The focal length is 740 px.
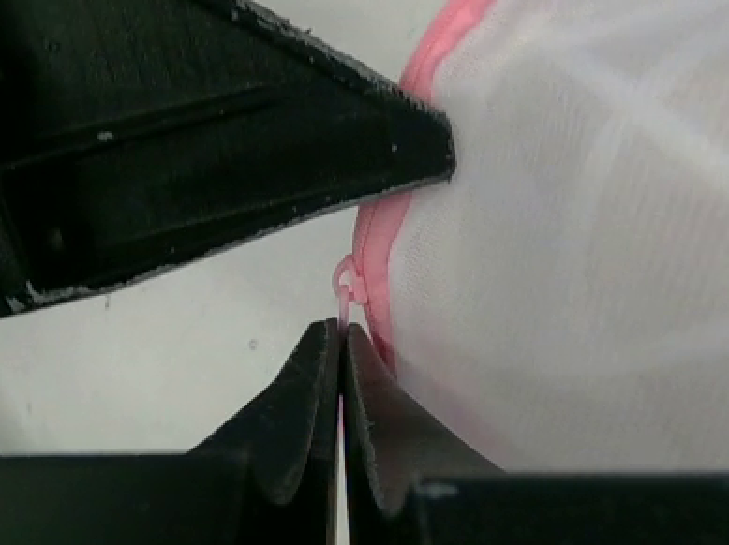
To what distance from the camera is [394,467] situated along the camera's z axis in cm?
8.0

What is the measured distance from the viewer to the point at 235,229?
13.1 cm

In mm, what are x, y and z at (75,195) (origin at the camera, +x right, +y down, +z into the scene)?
(-50, -13, 124)

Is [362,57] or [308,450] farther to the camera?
[362,57]

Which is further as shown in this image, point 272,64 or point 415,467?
point 272,64

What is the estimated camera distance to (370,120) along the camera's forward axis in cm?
13.2

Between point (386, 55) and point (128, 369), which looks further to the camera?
point (128, 369)

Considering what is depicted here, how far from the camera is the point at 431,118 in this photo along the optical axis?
0.444 ft

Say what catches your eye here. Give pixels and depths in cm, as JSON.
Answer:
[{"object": "laundry bag", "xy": [669, 133], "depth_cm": 23.6}]

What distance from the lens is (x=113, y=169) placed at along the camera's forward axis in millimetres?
124

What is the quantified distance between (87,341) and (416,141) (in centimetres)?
30.0

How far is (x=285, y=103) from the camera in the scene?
0.418 ft

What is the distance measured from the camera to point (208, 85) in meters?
0.123

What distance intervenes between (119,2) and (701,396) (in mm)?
208

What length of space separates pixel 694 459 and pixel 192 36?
0.203m

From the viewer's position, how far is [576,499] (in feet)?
0.112

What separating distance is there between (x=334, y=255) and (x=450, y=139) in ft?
0.579

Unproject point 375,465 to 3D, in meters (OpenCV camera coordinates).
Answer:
(0.001, 0.021, 0.080)
